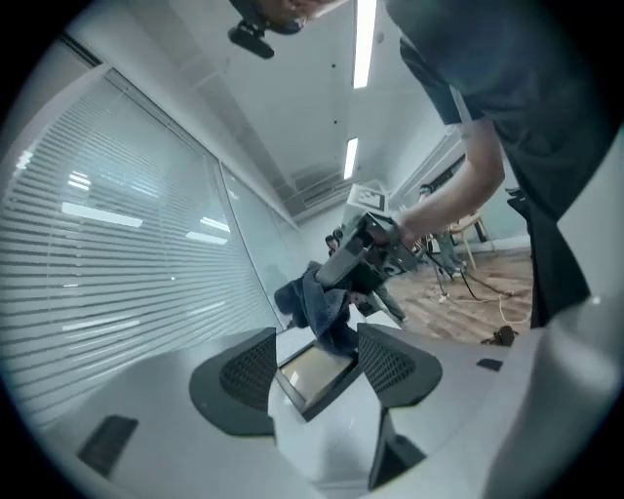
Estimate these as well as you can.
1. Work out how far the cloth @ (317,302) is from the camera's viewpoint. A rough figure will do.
Around 0.17 meters
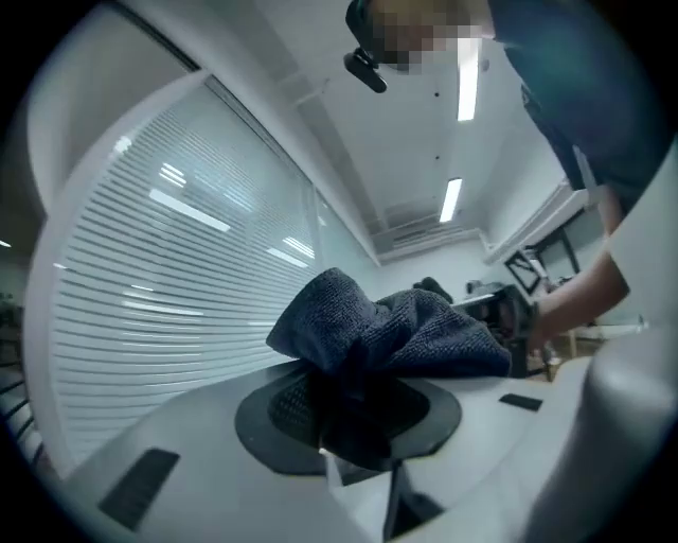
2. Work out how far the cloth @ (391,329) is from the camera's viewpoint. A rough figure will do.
Around 0.08 meters
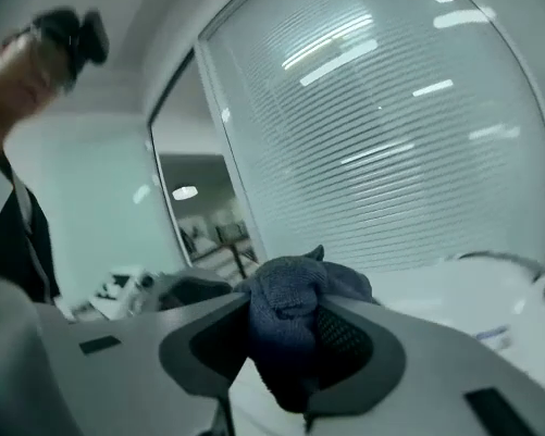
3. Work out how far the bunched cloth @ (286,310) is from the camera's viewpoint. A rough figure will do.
Around 0.08 meters
